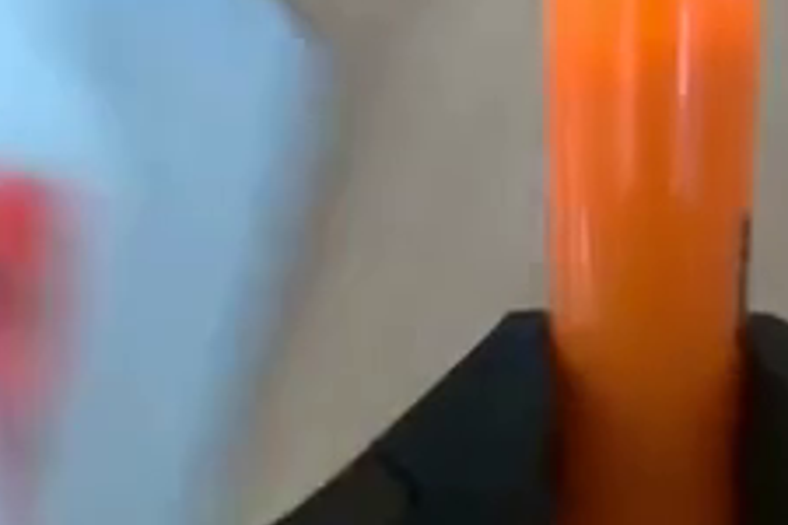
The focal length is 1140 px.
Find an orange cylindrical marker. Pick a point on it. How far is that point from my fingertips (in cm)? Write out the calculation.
Where the fingertips would meet: pixel (645, 375), depth ≈ 11.0 cm
Orange cylindrical marker: pixel (649, 218), depth ≈ 9.1 cm
Forward = object depth − fingertip depth = 9.1 − 11.0 = -1.9 cm
Right of the fingertips ≈ -0.1 cm
Down from the fingertips ≈ -1.6 cm
Straight-line distance = √(forward² + right² + down²) = √((-1.9)² + (-0.1)² + (-1.6)²) = 2.5 cm
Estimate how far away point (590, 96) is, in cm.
9.1
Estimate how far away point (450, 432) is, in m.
0.08
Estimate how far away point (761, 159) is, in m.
0.19
